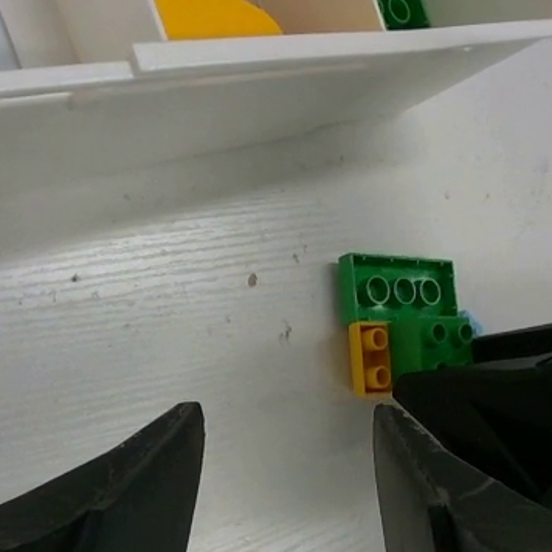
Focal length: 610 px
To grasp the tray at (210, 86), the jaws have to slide left.
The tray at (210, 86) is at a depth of 161 millimetres.
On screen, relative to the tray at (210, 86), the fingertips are lower.
